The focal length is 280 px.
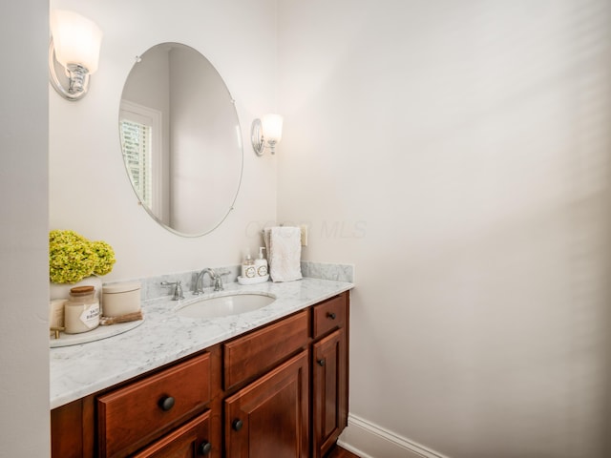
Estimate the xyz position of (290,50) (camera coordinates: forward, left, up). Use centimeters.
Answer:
(178, 9, 112)

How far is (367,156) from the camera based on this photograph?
1488 mm

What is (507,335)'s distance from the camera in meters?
1.14

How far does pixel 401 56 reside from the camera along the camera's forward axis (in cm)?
139

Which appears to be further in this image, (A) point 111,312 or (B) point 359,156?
(B) point 359,156

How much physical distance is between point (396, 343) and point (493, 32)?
142cm

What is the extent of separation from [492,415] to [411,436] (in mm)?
387

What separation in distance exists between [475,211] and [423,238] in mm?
241

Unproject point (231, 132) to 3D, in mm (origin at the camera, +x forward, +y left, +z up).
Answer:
(1552, 405, 530)

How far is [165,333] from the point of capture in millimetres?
816

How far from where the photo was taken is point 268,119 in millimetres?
1633

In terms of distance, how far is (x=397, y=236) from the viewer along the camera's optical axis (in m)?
1.39

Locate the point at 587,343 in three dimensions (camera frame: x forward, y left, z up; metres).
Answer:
(1.01, -1.00, -0.40)

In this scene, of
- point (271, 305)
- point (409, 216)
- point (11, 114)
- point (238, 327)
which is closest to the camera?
point (11, 114)

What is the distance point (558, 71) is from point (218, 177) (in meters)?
1.48

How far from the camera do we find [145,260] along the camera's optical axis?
1166 mm

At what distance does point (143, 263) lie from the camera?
1.16m

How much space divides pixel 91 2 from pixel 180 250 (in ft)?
3.16

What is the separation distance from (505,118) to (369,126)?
587mm

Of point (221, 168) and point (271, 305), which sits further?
point (221, 168)

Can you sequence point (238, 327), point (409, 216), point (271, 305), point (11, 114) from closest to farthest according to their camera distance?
1. point (11, 114)
2. point (238, 327)
3. point (271, 305)
4. point (409, 216)

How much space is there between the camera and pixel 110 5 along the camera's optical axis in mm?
1053

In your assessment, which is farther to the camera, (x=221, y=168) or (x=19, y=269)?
(x=221, y=168)
